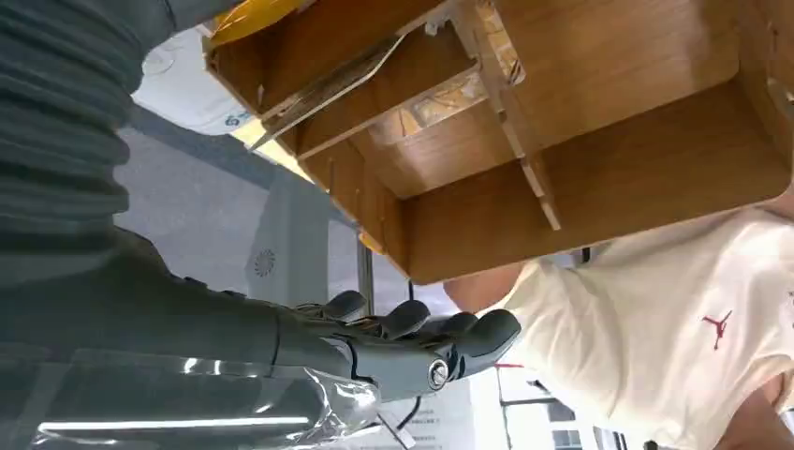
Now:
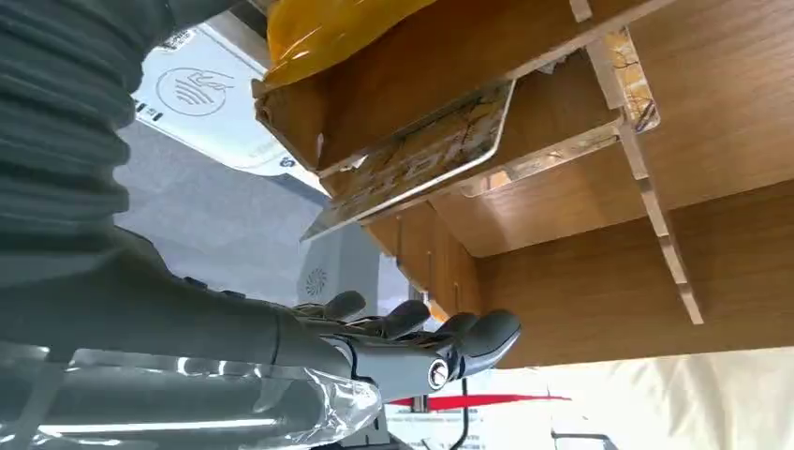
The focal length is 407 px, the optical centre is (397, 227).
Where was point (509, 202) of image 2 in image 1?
[423, 148]
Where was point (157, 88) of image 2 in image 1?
hidden
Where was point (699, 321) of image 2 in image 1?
[559, 226]
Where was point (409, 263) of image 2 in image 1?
[340, 197]
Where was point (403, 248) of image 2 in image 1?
[334, 184]
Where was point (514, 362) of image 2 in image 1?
[431, 277]
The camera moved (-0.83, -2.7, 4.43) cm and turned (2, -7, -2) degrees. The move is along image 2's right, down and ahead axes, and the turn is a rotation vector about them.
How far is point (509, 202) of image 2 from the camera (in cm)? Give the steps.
Match in image 1: (423, 148)
Lens distortion: small
Without the rotation = (423, 148) rotated by (-2, 7, 2) degrees = (476, 163)
Shift in y = 163 - 202 = -39 px
Pixels from centre = 163 - 227 = -64 px
Depth = (focal length · move down - pixels from centre · move ahead) / shift = (407 · (-2.7) - (-64) · 4.43) / (-39) = (-1098.9 - (-283.52)) / (-39) = -815.38 / (-39) = 20.9 cm
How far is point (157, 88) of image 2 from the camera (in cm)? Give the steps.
Match in image 1: hidden, so can't triangulate
Estimated depth ≈ 18.3 cm
